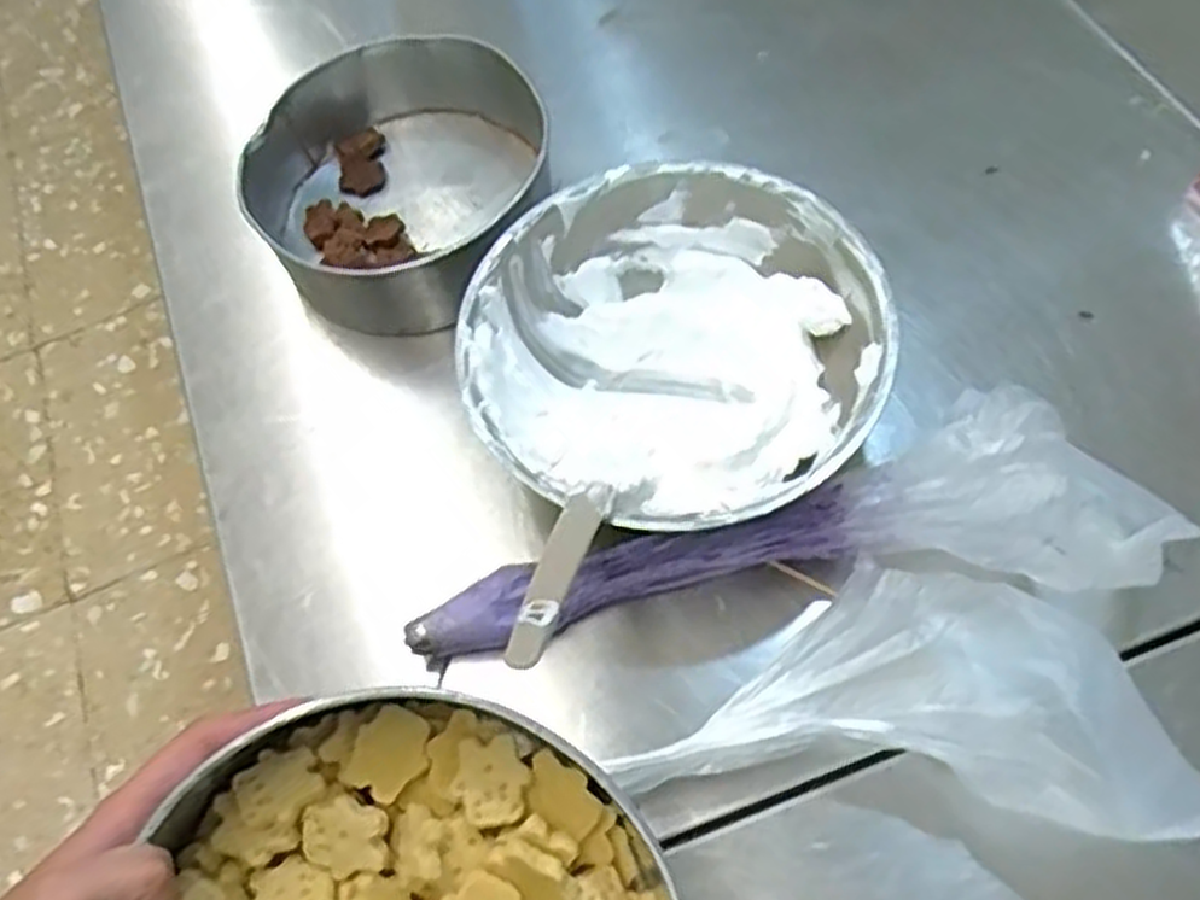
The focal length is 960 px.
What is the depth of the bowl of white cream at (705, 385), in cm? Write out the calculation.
Endpoints: (454, 347), (899, 347)
True span: about 25.5 cm
Span in the image = 899 - 454 = 445 px
Distance from the camera = focal length * true span / span in the image = 960 * 25.5 / 445 = 55.0 cm
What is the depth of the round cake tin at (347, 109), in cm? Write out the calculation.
Endpoints: (235, 184), (549, 184)
True span: about 21.7 cm
Span in the image = 549 - 235 = 314 px
Distance from the camera = focal length * true span / span in the image = 960 * 21.7 / 314 = 66.3 cm
